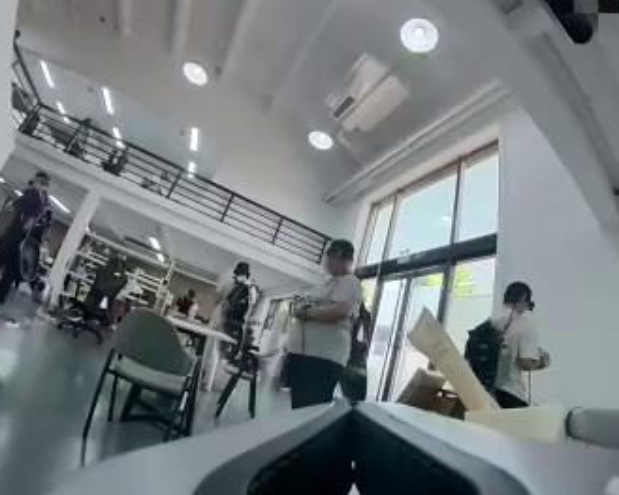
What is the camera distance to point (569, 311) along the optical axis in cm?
195.5

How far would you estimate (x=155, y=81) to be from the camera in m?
6.513

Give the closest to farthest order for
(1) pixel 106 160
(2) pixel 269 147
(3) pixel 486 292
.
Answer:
(3) pixel 486 292 < (1) pixel 106 160 < (2) pixel 269 147

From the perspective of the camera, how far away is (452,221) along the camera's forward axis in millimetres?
4292

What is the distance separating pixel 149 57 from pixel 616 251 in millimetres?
9700

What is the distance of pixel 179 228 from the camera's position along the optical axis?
6.346 m

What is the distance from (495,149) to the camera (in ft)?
13.336

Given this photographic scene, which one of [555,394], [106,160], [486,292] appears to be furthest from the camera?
[106,160]

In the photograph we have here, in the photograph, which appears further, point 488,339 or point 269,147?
point 269,147

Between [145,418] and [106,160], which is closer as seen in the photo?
[145,418]

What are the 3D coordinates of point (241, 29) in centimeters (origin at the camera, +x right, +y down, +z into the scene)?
(-159.7, -467.7, 540.1)

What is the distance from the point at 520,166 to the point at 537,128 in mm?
665

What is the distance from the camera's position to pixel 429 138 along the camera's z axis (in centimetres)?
503.2

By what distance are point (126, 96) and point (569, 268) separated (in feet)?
30.624

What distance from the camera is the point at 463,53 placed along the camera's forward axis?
409.0 centimetres

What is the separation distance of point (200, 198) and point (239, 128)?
6.937 feet

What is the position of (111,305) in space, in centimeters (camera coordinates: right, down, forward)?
(-311.5, 85.6, 408.4)

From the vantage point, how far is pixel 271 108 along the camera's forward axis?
7330 mm

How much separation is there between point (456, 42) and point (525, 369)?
5.265 metres

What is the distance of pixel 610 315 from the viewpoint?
159.2 cm

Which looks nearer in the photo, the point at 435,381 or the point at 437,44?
the point at 435,381

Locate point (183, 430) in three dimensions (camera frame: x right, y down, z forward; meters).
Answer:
(-0.939, 1.267, 1.764)

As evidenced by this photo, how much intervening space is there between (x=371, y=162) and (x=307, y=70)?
2540 mm
